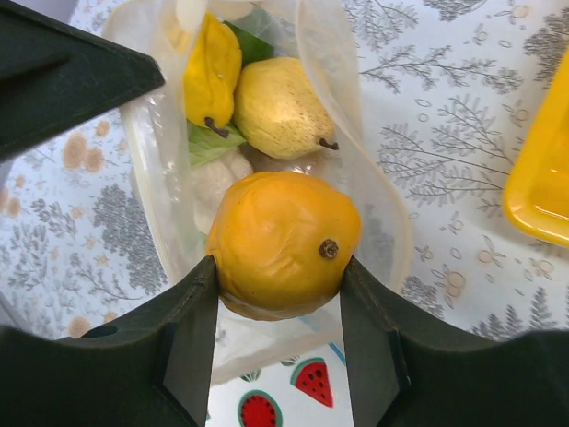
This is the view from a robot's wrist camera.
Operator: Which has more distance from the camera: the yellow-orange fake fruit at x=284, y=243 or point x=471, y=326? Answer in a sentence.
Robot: As for point x=471, y=326 and the yellow-orange fake fruit at x=284, y=243, the farther away is point x=471, y=326.
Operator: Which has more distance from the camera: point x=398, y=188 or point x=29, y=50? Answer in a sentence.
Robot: As for point x=29, y=50 and point x=398, y=188, the farther away is point x=398, y=188.
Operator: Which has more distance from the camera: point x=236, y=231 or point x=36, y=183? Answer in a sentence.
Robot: As for point x=36, y=183 and point x=236, y=231, the farther away is point x=36, y=183.
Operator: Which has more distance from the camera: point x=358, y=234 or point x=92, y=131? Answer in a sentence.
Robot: As for point x=92, y=131 and point x=358, y=234, the farther away is point x=92, y=131.
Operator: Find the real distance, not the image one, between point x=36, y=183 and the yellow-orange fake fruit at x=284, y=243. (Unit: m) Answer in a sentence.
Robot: distance from point x=36, y=183 to the yellow-orange fake fruit at x=284, y=243 is roughly 0.500 m
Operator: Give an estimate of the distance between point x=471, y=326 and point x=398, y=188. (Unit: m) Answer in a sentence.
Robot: Taking depth into account, point x=471, y=326 and point x=398, y=188 are 0.107 m apart.
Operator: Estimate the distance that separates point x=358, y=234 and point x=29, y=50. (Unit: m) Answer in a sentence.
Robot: Between point x=358, y=234 and point x=29, y=50, the distance is 0.138 m.
